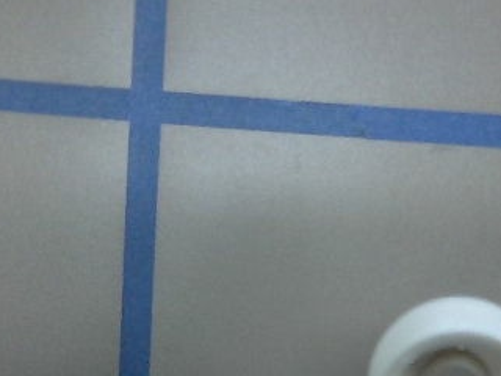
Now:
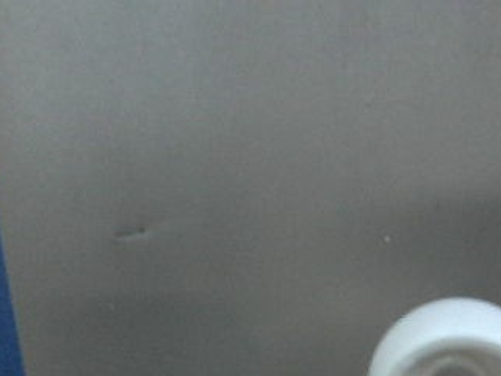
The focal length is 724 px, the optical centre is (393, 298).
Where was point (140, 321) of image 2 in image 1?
out of view
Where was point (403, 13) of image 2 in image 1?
out of view
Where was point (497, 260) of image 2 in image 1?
out of view
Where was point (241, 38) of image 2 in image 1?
out of view
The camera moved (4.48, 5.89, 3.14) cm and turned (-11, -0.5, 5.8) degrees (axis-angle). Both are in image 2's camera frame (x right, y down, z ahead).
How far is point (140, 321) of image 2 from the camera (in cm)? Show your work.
In image 1: out of view, so can't triangulate
Depth by eye ≈ 22.6 cm
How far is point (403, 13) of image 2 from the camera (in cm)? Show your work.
In image 1: out of view, so can't triangulate
Depth by eye ≈ 20.1 cm
